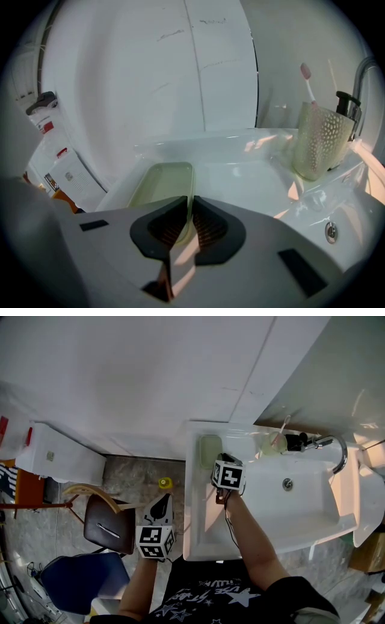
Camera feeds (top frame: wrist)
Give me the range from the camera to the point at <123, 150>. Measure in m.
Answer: 0.27 m
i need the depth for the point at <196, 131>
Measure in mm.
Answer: 185 mm
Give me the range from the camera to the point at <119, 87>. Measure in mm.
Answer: 155 mm
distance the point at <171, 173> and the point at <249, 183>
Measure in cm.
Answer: 13 cm
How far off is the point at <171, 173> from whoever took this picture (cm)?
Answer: 15 cm
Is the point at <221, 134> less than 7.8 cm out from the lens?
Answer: no
